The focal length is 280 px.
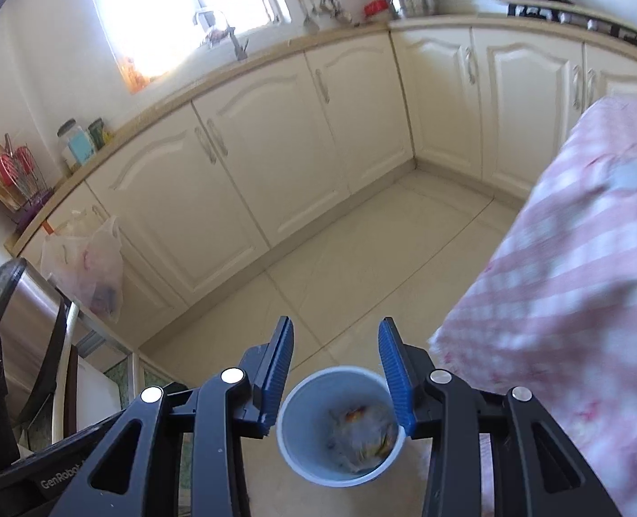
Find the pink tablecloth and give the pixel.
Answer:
(583, 286)

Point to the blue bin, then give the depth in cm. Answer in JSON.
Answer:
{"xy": [340, 426], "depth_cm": 58.3}

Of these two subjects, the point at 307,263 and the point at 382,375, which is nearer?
the point at 382,375

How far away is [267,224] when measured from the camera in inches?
42.59

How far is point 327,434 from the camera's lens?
1.879 feet

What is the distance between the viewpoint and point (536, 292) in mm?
140

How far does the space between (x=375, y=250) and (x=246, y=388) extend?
1012 mm

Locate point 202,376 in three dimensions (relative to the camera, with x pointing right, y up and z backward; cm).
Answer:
(-44.0, -44.1, -91.0)

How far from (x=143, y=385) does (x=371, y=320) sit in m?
0.708

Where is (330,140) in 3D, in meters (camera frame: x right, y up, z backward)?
(0.043, 0.465, -1.024)

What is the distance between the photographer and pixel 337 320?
90.7 centimetres

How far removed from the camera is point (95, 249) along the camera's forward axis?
64.2 centimetres

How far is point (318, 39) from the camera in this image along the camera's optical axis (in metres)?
0.764

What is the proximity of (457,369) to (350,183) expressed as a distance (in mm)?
994

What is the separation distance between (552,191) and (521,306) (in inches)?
3.35

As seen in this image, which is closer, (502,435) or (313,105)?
(502,435)

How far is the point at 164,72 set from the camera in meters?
0.977

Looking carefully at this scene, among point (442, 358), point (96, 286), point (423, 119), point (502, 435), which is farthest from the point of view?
point (423, 119)

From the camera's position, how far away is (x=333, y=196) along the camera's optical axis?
1180 millimetres
